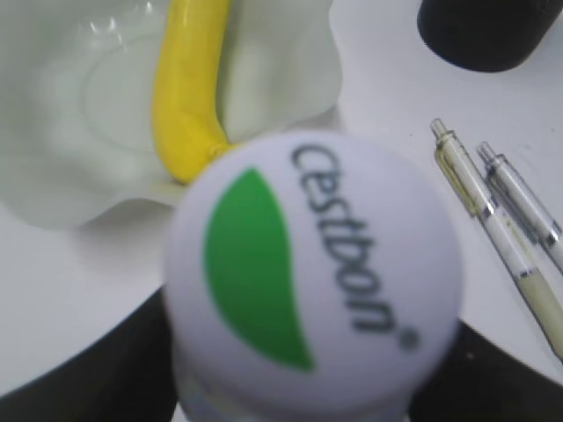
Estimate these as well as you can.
[request] What lateral offset separates the bottle located at <484, 35> from the gripper's fingertips? Reply in plain English.
[reply] The sideways correction needed to align the end effector with the bottle located at <484, 35> is 4.5 inches to the right.
[request] sideways move needed to align with the yellow banana located at <190, 138>? Reply in plain English.
[reply] To line the gripper up with the yellow banana located at <190, 138>, it needs to move 1.8 inches to the left.
[request] To aim the TCP right at the bottle located at <484, 35>, is that up or down in the image? Reply in plain English.
[reply] For the fingers to point right at the bottle located at <484, 35>, the wrist-cam view says move up.
